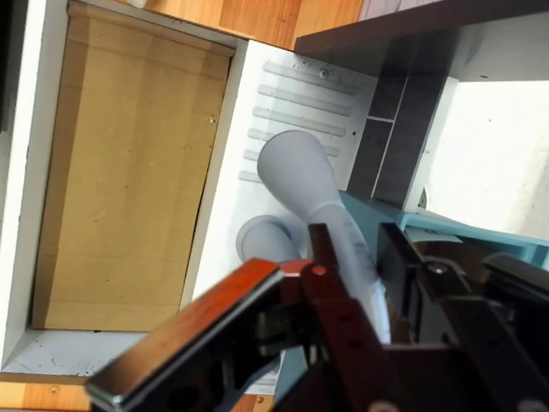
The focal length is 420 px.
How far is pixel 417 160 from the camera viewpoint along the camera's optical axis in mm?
277

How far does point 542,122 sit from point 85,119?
1.016 metres

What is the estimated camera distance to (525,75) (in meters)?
0.211

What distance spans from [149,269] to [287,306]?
374 millimetres

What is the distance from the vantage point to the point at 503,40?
0.157 metres

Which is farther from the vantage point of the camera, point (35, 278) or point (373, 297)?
point (35, 278)

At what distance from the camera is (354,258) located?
162 millimetres

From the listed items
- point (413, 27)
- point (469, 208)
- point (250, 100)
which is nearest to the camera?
point (413, 27)

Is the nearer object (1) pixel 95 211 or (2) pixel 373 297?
(2) pixel 373 297

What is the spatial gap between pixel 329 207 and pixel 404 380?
10.3 cm

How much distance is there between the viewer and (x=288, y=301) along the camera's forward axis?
0.120 metres

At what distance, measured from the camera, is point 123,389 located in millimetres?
80

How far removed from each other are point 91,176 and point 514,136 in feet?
3.115

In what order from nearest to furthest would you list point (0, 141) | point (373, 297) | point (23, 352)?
point (373, 297), point (23, 352), point (0, 141)

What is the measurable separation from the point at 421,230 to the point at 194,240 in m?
0.306

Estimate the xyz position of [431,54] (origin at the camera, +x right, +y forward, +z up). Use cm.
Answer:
(7.9, 21.0, 7.7)

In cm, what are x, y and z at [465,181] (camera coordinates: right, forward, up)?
(45.7, 98.8, 6.0)

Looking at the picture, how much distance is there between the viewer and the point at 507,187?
3.326 ft

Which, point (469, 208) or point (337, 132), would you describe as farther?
point (469, 208)

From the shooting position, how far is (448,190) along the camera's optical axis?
3.235 feet

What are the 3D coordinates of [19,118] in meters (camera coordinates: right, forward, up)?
(-0.195, 0.328, 0.067)

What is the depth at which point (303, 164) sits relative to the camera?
0.651 feet

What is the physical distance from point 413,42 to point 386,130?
0.433 feet
